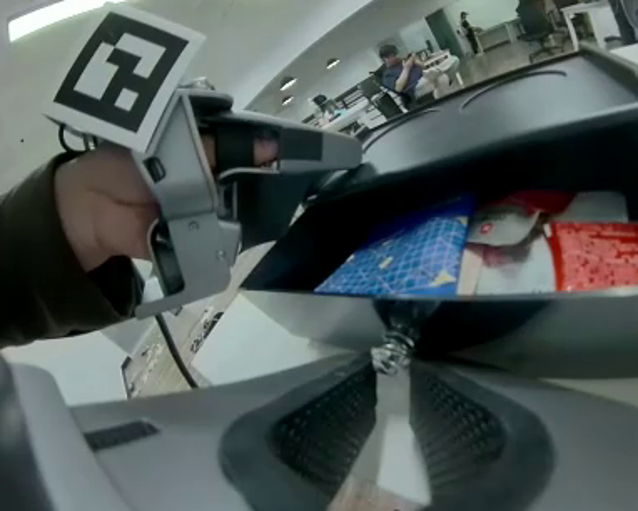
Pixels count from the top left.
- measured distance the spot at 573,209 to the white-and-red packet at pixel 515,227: 1.4 in
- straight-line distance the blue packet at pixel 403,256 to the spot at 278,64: 214.7 in
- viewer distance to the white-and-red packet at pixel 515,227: 3.9 in
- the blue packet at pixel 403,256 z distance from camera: 5.5 in
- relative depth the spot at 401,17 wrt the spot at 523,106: 119.2 in
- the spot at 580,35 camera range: 58.9 in
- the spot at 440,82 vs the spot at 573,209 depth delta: 76.2 in
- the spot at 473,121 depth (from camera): 4.9 in
